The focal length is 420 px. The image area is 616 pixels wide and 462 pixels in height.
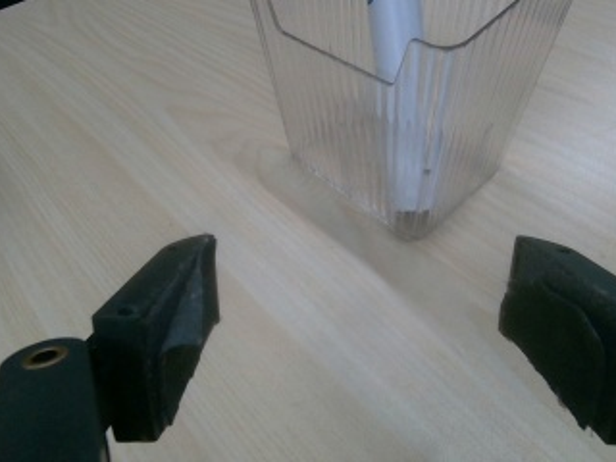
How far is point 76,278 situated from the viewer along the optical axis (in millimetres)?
216

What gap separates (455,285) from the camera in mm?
192

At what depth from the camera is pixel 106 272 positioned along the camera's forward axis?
216 mm

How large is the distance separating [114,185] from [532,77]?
0.750ft

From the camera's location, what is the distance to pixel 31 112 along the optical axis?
0.308m

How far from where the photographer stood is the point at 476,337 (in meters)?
0.176

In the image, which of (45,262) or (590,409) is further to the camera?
(45,262)

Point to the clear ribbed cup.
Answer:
(407, 106)

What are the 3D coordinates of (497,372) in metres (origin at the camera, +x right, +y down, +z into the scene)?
(0.077, 0.058, 0.167)

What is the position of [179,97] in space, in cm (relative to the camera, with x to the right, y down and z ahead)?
(-9.1, -9.6, 30.1)

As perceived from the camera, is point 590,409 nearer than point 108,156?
Yes

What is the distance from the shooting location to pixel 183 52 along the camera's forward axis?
0.339 metres

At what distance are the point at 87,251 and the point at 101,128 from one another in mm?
105

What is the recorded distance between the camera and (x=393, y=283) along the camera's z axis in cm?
19.6

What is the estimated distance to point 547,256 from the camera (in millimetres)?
83

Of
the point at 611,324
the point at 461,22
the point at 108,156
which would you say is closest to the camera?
the point at 611,324

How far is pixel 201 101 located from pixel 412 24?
6.51 inches

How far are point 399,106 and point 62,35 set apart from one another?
0.365 m
